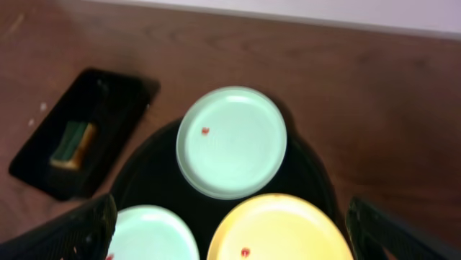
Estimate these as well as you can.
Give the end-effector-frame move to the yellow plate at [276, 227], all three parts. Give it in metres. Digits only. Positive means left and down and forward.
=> -0.067, 0.194, 0.172
